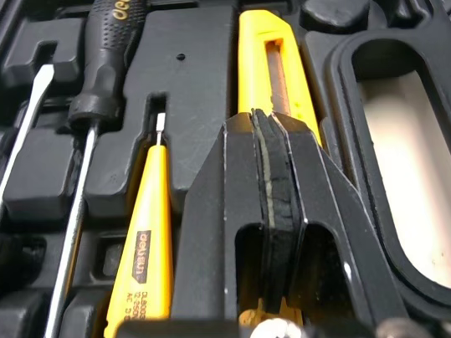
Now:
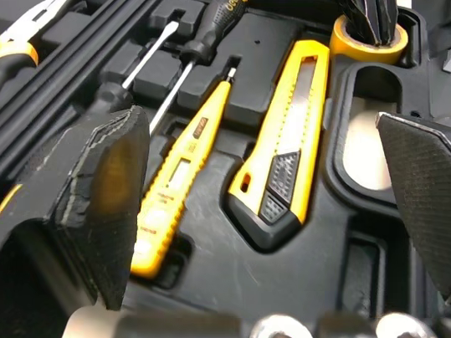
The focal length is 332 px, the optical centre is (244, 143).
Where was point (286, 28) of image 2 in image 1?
[216, 16]
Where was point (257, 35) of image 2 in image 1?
[177, 45]
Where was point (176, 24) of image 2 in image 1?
[50, 69]
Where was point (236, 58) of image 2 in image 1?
[159, 98]
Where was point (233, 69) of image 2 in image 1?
[161, 117]
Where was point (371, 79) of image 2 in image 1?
[371, 59]
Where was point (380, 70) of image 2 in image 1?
[382, 44]
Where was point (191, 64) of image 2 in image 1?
[92, 132]
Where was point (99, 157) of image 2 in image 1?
out of view
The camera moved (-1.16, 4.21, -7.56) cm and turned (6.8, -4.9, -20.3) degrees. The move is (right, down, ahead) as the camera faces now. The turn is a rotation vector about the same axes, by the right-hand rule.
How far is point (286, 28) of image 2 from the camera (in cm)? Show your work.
Same point in image 1: (216, 16)
Lens distortion: small
Corrected for the turn = (216, 16) rotated by (-6.8, 4.9, 20.3) degrees = (282, 62)
Parallax in y = 62 - 28 = 34 px
Pixels from centre = 62 - 143 = -81 px
Depth = (focal length × move down - pixels from centre × move ahead) / parallax = (332 × 4.21 - (-81) × (-7.56)) / 34 = (1397.72 - 612.36) / 34 = 785.36 / 34 = 23.1 cm
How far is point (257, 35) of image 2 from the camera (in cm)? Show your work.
Same point in image 1: (177, 45)
Lens distortion: small
Corrected for the turn = (177, 45) rotated by (-6.8, 4.9, 20.3) degrees = (237, 75)
Parallax in y = 75 - 35 = 40 px
Pixels from centre = 75 - 143 = -68 px
Depth = (focal length × move down - pixels from centre × move ahead) / parallax = (332 × 4.21 - (-68) × (-7.56)) / 40 = (1397.72 - 514.08) / 40 = 883.64 / 40 = 22.1 cm
